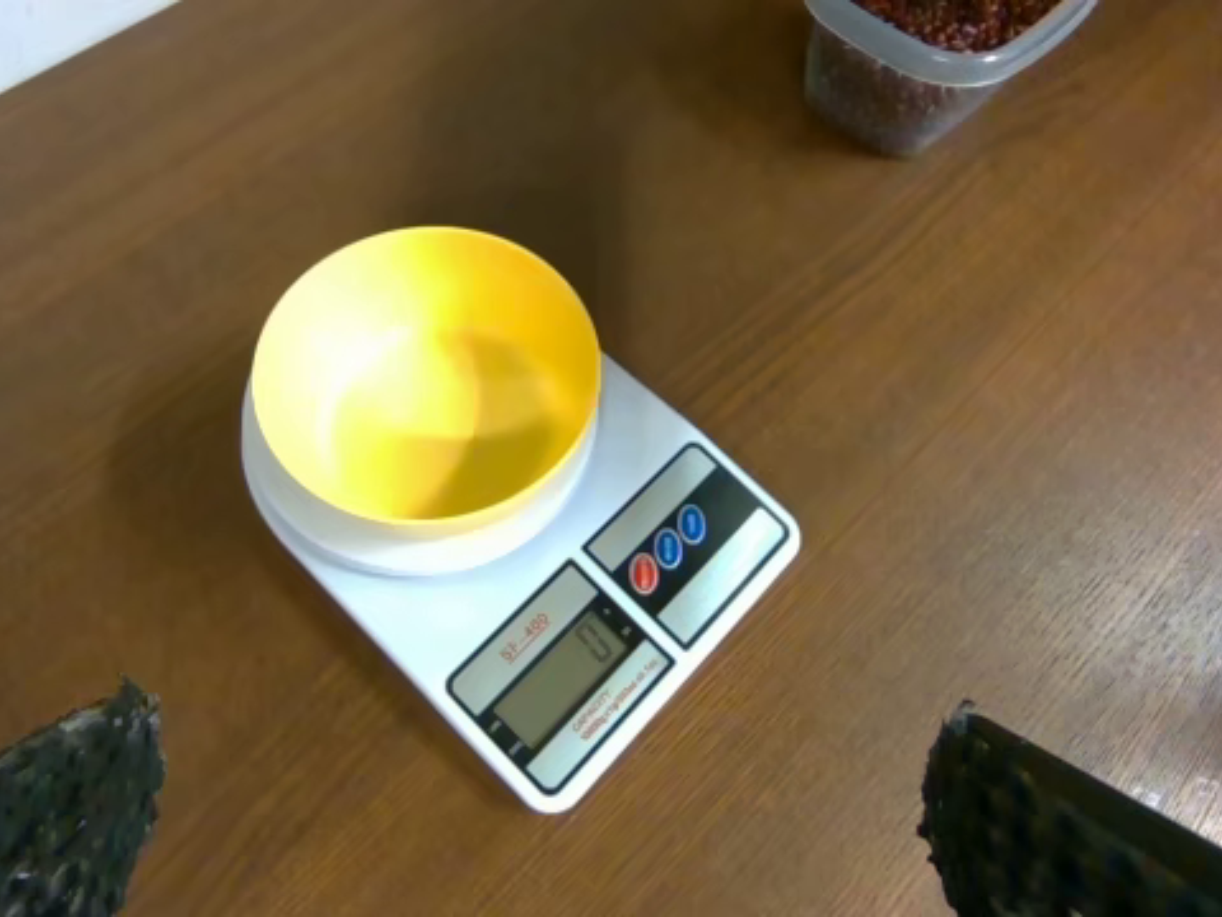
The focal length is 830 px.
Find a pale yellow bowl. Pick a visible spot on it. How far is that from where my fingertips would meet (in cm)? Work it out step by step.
Where the fingertips would meet: at (548, 752), depth ≈ 9.5 cm
Pale yellow bowl: at (428, 352), depth ≈ 33.5 cm
Ahead = object depth - fingertip depth = 33.5 - 9.5 = 24.0 cm
Right of the fingertips ≈ -5.1 cm
Down from the fingertips ≈ -7.7 cm
Distance = sqrt(ahead^2 + right^2 + down^2) = sqrt(24.0^2 + (-5.1)^2 + (-7.7)^2) = 25.7 cm
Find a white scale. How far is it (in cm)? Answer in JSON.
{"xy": [546, 640], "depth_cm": 30.8}
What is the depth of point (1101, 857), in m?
0.070
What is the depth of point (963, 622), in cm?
33.7
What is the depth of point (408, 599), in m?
0.310
